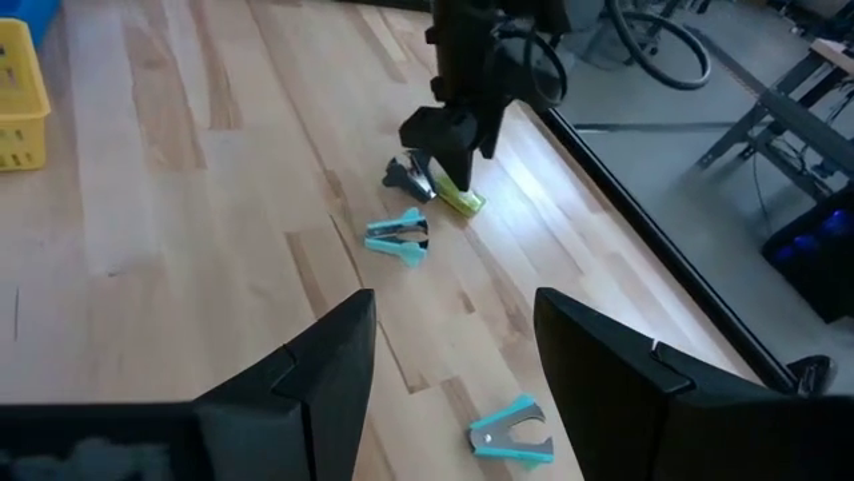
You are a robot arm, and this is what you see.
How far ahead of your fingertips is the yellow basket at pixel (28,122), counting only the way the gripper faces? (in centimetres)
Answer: 19.4
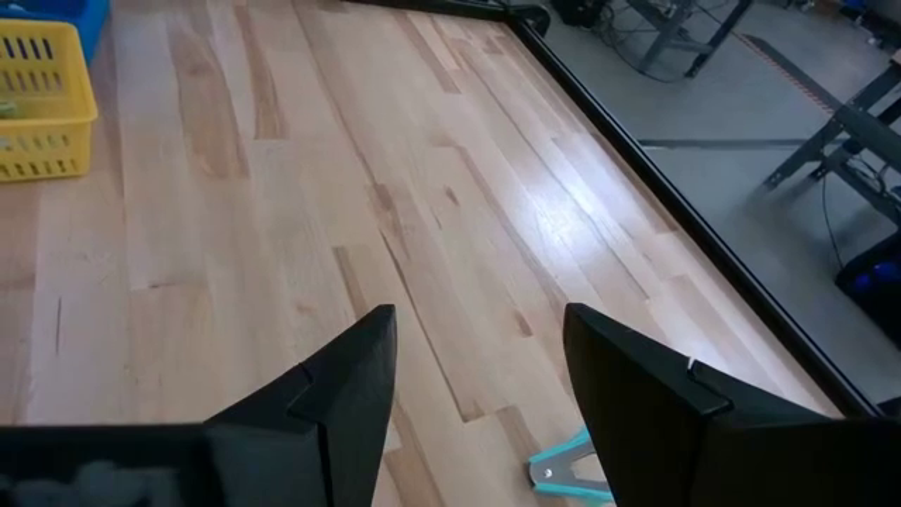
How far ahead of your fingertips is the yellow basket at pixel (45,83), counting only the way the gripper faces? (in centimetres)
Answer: 27.3
